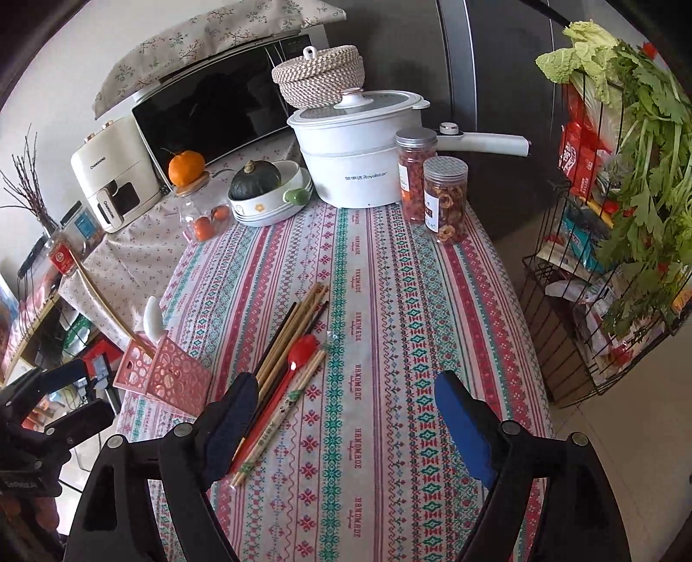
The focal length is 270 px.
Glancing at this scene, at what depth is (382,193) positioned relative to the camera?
40.5 centimetres

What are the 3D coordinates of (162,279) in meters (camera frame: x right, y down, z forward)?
(-0.562, -0.075, 0.667)

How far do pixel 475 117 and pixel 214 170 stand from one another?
0.619 m

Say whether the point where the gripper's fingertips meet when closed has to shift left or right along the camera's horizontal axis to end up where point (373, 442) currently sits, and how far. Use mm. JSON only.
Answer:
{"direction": "right", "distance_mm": 23}

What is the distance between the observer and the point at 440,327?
0.288 meters

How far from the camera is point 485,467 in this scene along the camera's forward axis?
6.1cm

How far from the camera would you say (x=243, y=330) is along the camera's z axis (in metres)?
0.344

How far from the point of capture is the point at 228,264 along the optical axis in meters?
0.435

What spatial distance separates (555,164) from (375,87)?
682 mm

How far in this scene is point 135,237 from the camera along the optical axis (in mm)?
541

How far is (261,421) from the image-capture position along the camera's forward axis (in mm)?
260

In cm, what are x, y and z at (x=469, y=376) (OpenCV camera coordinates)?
(12.4, 7.4, 24.6)

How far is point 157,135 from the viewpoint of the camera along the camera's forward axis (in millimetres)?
388

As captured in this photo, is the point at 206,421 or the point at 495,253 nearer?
the point at 206,421

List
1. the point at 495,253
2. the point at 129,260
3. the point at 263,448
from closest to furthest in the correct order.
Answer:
the point at 263,448
the point at 495,253
the point at 129,260

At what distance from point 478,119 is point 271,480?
0.671 m

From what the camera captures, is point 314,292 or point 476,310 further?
point 314,292

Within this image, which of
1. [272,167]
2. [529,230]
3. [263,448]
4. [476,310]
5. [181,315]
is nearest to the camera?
[263,448]

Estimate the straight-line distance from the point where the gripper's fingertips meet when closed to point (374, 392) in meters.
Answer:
0.144

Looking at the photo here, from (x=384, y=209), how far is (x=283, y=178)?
0.202 meters

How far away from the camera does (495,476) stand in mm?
55

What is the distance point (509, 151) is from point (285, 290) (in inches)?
18.03

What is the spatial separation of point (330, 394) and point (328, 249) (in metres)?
0.222

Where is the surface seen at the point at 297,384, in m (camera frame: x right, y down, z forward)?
(-0.055, 0.087, 0.278)

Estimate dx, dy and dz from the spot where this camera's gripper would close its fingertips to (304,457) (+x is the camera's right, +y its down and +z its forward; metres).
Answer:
(-0.044, 0.115, 0.101)

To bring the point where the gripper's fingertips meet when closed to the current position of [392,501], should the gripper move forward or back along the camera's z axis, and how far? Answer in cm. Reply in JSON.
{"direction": "forward", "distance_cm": 5.9}

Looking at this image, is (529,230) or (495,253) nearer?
(495,253)
